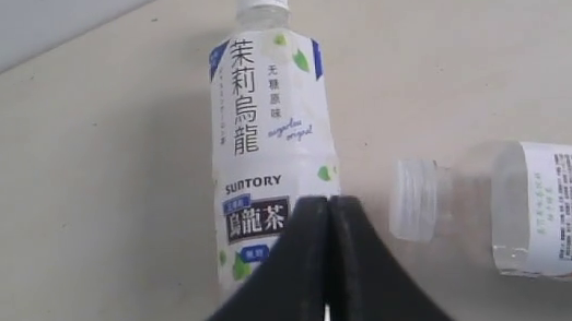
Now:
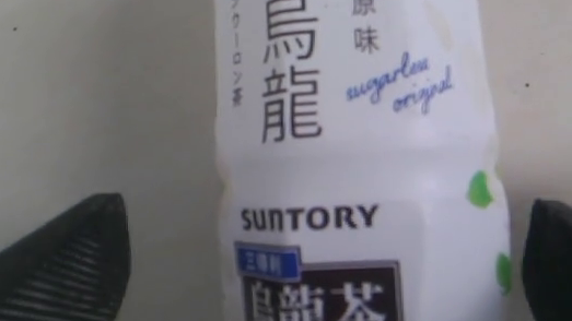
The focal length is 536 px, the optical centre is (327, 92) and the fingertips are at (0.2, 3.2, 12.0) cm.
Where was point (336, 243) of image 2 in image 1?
[264, 191]
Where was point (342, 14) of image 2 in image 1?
[266, 104]
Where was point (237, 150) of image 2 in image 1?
[223, 162]
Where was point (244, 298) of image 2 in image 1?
[226, 225]
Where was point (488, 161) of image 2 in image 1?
[329, 163]
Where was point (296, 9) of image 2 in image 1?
[248, 102]
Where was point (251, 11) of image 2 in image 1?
[229, 105]
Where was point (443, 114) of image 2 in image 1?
[307, 142]
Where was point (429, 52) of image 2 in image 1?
[301, 118]
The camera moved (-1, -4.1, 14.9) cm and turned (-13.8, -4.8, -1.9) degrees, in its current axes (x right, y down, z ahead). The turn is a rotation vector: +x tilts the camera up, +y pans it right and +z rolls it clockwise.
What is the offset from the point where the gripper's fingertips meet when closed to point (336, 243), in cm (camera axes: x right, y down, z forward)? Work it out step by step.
Same point in image 1: (264, 191)
Lens distortion: small
Without the rotation = (264, 191) rotated by (13.8, 4.8, 1.9) degrees = (309, 59)
Shift in y = 59 - 243 = -184 px
Pixels from centre = 59 - 92 = -33 px
Depth = (focal length * move down - pixels from centre * move ahead) / shift = (536 * (-4.1) - (-33) * 14.9) / (-184) = (-2197.6 - (-491.7)) / (-184) = -1705.9 / (-184) = 9.3 cm
Right of the camera = (x - centre x) * depth / focal length = (336 - 327) * 9.3 / 536 = 0.2 cm
Down from the camera = (y - centre y) * depth / focal length = (243 - 92) * 9.3 / 536 = 2.6 cm
From the fingertips = (right, down, depth) - fingertips = (0.2, 2.6, 9.3) - (0.2, 3.2, 12.0) = (0.0, -0.6, -2.7) cm
Is that point where the fingertips would close? maybe
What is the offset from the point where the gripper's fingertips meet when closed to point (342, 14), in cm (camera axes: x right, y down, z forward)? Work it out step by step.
Same point in image 1: (266, 104)
Lens distortion: small
Without the rotation = (266, 104) rotated by (13.8, 4.8, 1.9) degrees = (312, -28)
Shift in y = -28 - 14 = -42 px
Pixels from centre = -28 - 92 = -120 px
Depth = (focal length * move down - pixels from centre * move ahead) / shift = (536 * (-4.1) - (-120) * 14.9) / (-42) = (-2197.6 - (-1788)) / (-42) = -409.6 / (-42) = 9.8 cm
Right of the camera = (x - centre x) * depth / focal length = (342 - 327) * 9.8 / 536 = 0.3 cm
Down from the camera = (y - centre y) * depth / focal length = (14 - 92) * 9.8 / 536 = -1.4 cm
From the fingertips = (right, down, depth) - fingertips = (0.3, -1.4, 9.8) - (0.2, 3.2, 12.0) = (0.1, -4.6, -2.2) cm
Is that point where the fingertips would close? no
